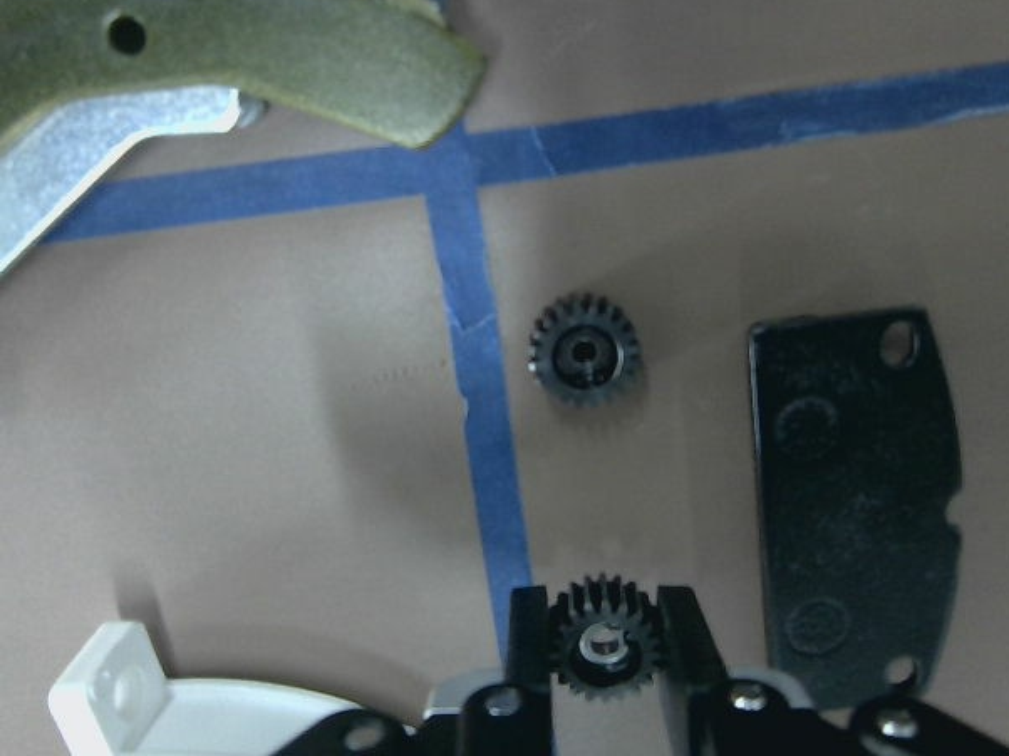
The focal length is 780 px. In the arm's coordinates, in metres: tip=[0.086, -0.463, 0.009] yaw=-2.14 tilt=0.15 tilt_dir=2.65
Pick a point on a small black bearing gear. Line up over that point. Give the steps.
Small black bearing gear: at (599, 661)
Spot straight below the gripper: (600, 634)
Error right in the picture ≈ -0.001 m
Error up in the picture ≈ 0.004 m
Picture right, in the arm's axes = (cos(yaw), sin(yaw)) = (cos(-2.14), sin(-2.14)) = (-0.539, -0.842)
Picture up, in the arm's axes = (-sin(yaw), cos(yaw)) = (0.842, -0.539)
Move = error right × picture right + error up × picture up = -0.001 × (-0.539, -0.842) + 0.004 × (0.842, -0.539) = (0.004, -0.001) m
Goal = tip + move = (0.086, -0.463) + (0.004, -0.001) = (0.090, -0.464) m
Length of the move = √(0.004² + (-0.001)²) = 0.004 m
Already lined up (within 0.02 m)? 0.004 < 0.02, so yes
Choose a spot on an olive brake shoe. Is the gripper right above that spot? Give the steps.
Olive brake shoe: at (253, 36)
Spot straight below the gripper: (600, 634)
Error right in the picture ≈ -0.055 m
Error up in the picture ≈ 0.114 m
Picture right, in the arm's axes = (cos(yaw), sin(yaw)) = (cos(-2.14), sin(-2.14)) = (-0.539, -0.842)
Picture up, in the arm's axes = (-sin(yaw), cos(yaw)) = (0.842, -0.539)
Move = error right × picture right + error up × picture up = -0.055 × (-0.539, -0.842) + 0.114 × (0.842, -0.539) = (0.126, -0.015) m
Goal = tip + move = (0.086, -0.463) + (0.126, -0.015) = (0.212, -0.478) m
Length of the move = √(0.126² + (-0.015)²) = 0.127 m
Lined up (within 0.02 m)? 0.127 ≥ 0.02, so no
